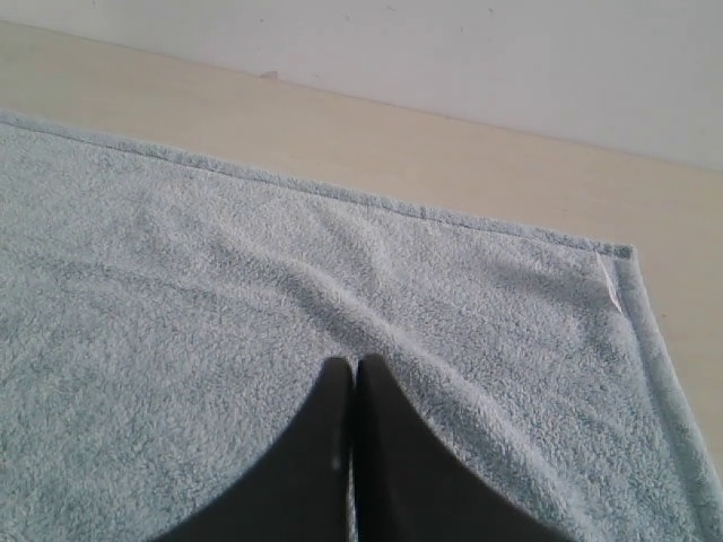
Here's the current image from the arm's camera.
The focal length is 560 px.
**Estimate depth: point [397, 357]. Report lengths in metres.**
Along the camera's viewing axis, point [397, 357] is 0.339 m out.

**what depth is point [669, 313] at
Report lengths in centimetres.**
Point [669, 313] is at a depth of 41.4 cm.

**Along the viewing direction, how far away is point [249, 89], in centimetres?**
In camera coordinates, point [249, 89] has a depth of 64.7 cm.

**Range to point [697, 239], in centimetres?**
Relative to the camera, point [697, 239] sits at a depth of 50.5 cm.

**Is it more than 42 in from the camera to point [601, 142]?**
No

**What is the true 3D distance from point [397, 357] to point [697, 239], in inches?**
The actual distance between point [397, 357] and point [697, 239] is close to 13.2 in.

